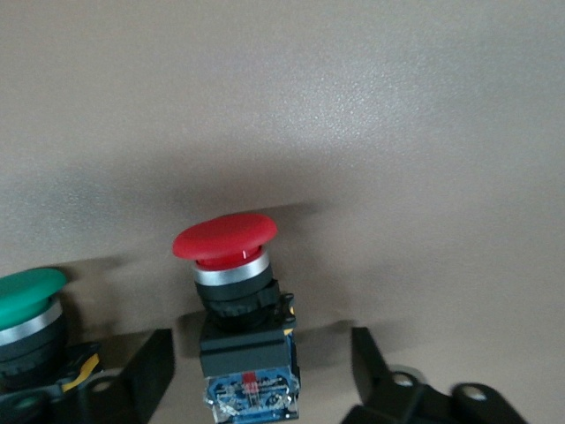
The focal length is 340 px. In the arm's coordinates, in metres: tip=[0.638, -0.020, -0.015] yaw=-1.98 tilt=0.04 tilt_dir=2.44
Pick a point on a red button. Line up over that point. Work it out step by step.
Red button: pixel (226, 242)
Going straight down, the gripper lands at: (262, 337)
Error right in the picture ≈ -0.009 m
Error up in the picture ≈ 0.055 m
Picture right, in the arm's axes = (cos(yaw), sin(yaw)) = (cos(-1.98), sin(-1.98)) = (-0.398, -0.917)
Picture up, in the arm's axes = (-sin(yaw), cos(yaw)) = (0.917, -0.398)
Move = error right × picture right + error up × picture up = -0.009 × (-0.398, -0.917) + 0.055 × (0.917, -0.398) = (0.054, -0.014) m
Target = tip + move = (0.638, -0.020) + (0.054, -0.014) = (0.692, -0.034) m
Distance to move = √(0.054² + (-0.014)²) = 0.056 m
Lined up before the move (within 0.02 m)? 0.056 ≥ 0.02, so no
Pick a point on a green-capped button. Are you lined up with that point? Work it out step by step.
Green-capped button: pixel (26, 291)
Going straight down, the gripper lands at: (262, 337)
Error right in the picture ≈ -0.087 m
Error up in the picture ≈ 0.037 m
Picture right, in the arm's axes = (cos(yaw), sin(yaw)) = (cos(-1.98), sin(-1.98)) = (-0.398, -0.917)
Picture up, in the arm's axes = (-sin(yaw), cos(yaw)) = (0.917, -0.398)
Move = error right × picture right + error up × picture up = -0.087 × (-0.398, -0.917) + 0.037 × (0.917, -0.398) = (0.069, 0.065) m
Target = tip + move = (0.638, -0.020) + (0.069, 0.065) = (0.707, 0.045) m
Distance to move = √(0.069² + 0.065²) = 0.095 m
Lined up (within 0.02 m)? 0.095 ≥ 0.02, so no
